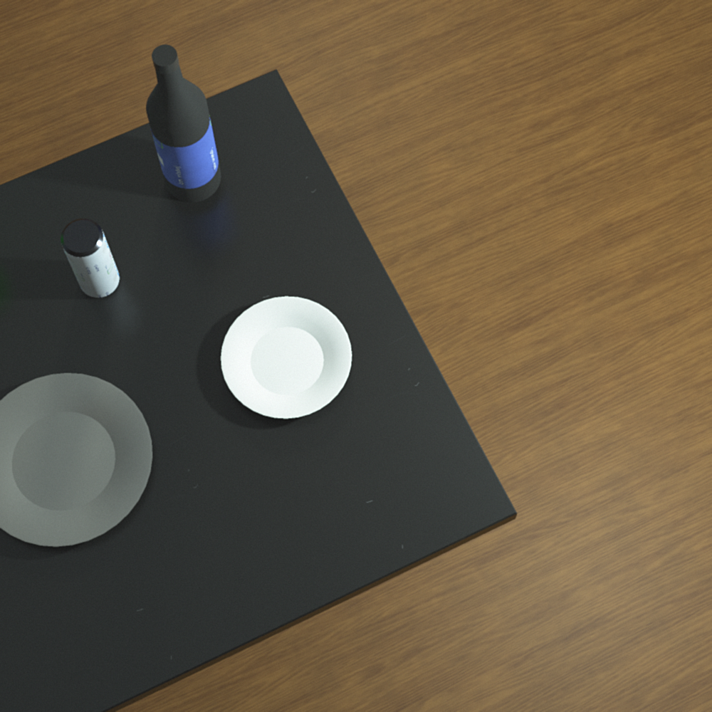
In three-dimensional space, how far apart are the plate at (286, 357) and the bottle at (181, 131)?
Options: 0.2 m | 0.3 m
=> 0.3 m
Depth reading at the can at (90, 258)?
Options: 1.8 m | 3.1 m | 5.2 m | 1.1 m
=> 1.8 m
